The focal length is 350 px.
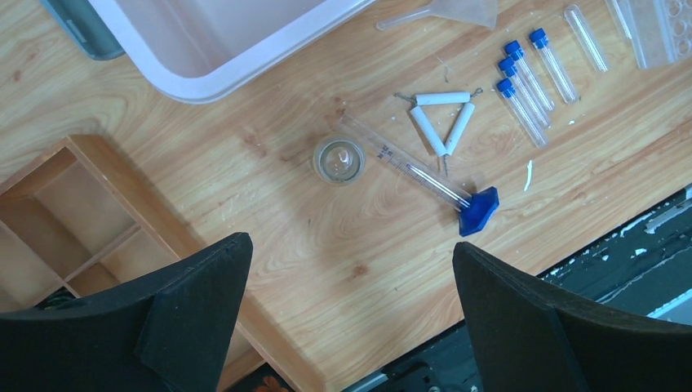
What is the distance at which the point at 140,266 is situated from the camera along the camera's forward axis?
1.140ft

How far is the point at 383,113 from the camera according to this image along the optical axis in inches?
13.77

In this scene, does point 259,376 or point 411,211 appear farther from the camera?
point 411,211

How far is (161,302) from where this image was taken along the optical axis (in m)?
0.081

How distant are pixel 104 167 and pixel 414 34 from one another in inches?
11.93

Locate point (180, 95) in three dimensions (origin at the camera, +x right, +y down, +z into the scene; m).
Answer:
(-0.094, -0.057, 0.192)

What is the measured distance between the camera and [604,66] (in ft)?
1.201

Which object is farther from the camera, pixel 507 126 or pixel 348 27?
pixel 507 126

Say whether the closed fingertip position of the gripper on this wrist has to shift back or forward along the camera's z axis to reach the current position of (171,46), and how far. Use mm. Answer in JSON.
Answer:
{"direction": "forward", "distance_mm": 71}

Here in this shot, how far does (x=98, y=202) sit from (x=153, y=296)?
319 millimetres

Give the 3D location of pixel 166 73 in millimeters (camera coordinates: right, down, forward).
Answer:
(-101, -68, 189)

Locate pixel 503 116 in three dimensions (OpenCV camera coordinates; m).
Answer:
(0.158, -0.086, 0.364)

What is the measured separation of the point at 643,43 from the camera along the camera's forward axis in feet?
1.170

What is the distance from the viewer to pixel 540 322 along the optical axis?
7.9cm

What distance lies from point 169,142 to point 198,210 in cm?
7.0

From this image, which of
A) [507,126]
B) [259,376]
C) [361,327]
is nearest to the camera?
[259,376]

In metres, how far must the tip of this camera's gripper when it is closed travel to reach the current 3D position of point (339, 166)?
0.137

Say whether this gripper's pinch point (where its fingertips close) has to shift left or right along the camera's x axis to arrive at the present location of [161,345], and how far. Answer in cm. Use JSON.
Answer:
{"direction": "left", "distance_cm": 4.4}

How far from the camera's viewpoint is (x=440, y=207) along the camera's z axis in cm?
37.4

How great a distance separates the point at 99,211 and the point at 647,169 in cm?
57.9

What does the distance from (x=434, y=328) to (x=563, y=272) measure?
0.164 meters

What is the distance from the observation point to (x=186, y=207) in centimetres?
34.5

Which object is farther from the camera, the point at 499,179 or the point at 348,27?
the point at 499,179

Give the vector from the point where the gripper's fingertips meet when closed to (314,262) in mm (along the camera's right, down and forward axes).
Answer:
(-39, 47, 221)

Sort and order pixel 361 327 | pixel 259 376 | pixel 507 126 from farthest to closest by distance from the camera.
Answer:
1. pixel 361 327
2. pixel 507 126
3. pixel 259 376

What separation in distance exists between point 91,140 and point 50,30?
10.2 cm

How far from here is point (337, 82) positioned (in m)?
0.339
